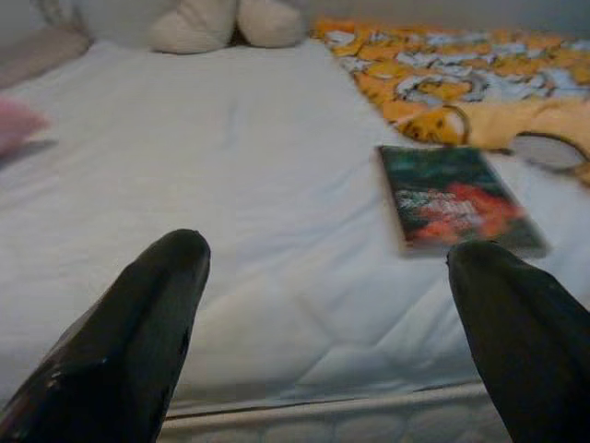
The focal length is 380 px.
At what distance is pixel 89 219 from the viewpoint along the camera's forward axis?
0.408 meters

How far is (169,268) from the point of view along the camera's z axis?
3.08 inches

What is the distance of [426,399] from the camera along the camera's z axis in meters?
0.338

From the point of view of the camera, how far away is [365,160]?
20.27 inches

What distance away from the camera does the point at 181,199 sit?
44.4cm

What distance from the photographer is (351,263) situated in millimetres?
360

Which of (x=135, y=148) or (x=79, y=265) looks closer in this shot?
(x=79, y=265)

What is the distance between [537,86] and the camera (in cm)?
74.3

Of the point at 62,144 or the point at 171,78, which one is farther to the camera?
the point at 171,78

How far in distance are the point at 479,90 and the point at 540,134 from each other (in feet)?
0.937

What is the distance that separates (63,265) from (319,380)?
0.257 metres

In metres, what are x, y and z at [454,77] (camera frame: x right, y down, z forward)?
(0.337, -0.310, 0.805)

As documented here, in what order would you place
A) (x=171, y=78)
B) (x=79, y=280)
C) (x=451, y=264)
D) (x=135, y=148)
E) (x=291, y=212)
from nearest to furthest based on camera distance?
(x=451, y=264)
(x=79, y=280)
(x=291, y=212)
(x=135, y=148)
(x=171, y=78)

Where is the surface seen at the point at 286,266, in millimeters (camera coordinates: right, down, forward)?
(-10, 41, 359)

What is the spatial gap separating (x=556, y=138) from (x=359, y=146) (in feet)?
0.795

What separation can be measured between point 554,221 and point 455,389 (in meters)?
0.201

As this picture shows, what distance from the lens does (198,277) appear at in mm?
93

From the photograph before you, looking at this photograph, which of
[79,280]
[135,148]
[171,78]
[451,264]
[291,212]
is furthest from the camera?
[171,78]

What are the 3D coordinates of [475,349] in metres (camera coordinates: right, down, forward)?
(0.041, 0.029, 0.087)

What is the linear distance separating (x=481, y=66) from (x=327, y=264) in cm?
77.0

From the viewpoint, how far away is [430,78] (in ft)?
2.615

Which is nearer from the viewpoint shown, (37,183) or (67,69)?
(37,183)

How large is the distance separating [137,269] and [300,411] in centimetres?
29.5
